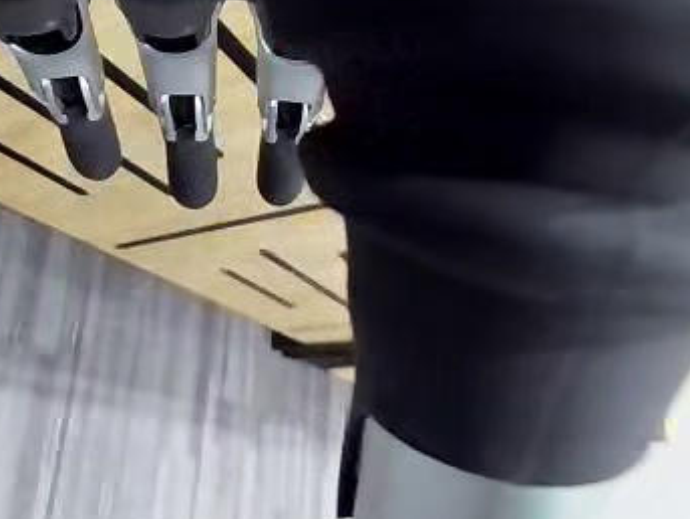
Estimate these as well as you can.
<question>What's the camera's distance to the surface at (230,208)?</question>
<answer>Close to 0.710 m.</answer>
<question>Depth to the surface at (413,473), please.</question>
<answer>About 0.081 m from the camera.</answer>
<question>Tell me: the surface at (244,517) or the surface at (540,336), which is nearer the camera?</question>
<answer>The surface at (540,336) sits closer.</answer>
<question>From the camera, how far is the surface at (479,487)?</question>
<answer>About 0.076 m.</answer>
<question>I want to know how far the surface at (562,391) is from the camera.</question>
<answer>Estimated at 0.066 m.</answer>
